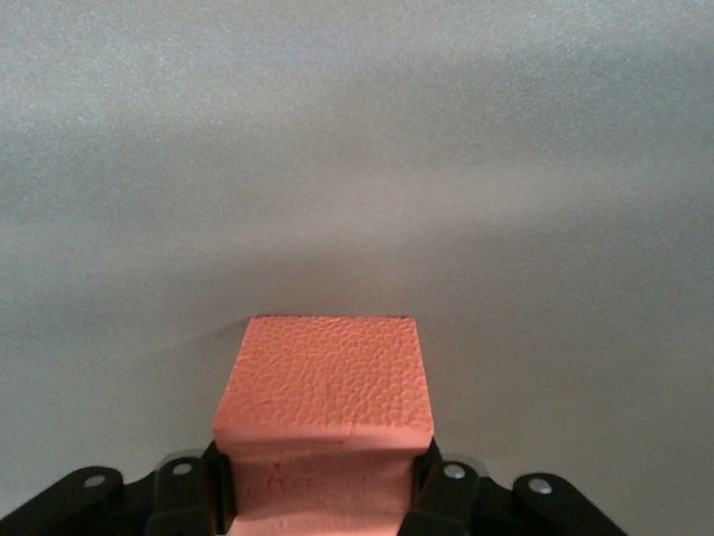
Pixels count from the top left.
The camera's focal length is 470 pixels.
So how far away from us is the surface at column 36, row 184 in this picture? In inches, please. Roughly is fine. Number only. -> 6
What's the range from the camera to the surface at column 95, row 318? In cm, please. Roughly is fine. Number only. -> 17
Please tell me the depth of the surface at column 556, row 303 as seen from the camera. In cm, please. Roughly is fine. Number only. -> 16
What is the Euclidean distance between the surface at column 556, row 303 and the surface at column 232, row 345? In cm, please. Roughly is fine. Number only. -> 12
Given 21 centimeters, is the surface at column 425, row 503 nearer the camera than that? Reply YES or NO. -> YES
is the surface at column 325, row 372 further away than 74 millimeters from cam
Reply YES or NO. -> YES
